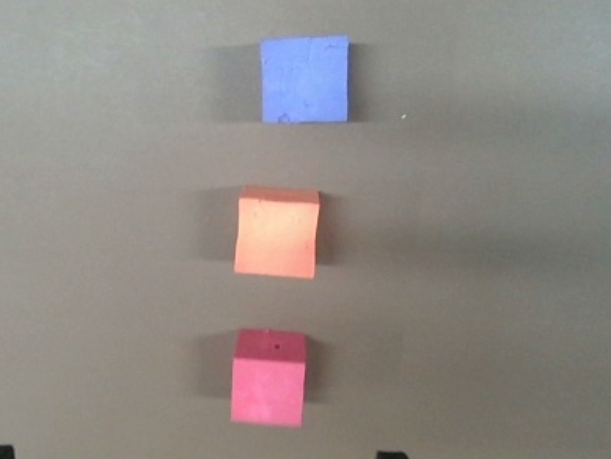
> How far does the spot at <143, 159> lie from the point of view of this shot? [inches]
20.1 inches
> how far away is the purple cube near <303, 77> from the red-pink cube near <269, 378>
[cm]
24.0 centimeters
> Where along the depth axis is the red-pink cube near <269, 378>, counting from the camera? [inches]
19.7 inches
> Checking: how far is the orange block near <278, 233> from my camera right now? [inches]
18.5 inches
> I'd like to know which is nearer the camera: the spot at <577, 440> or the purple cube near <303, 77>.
the purple cube near <303, 77>
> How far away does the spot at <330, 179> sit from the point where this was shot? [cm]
51.9 centimeters
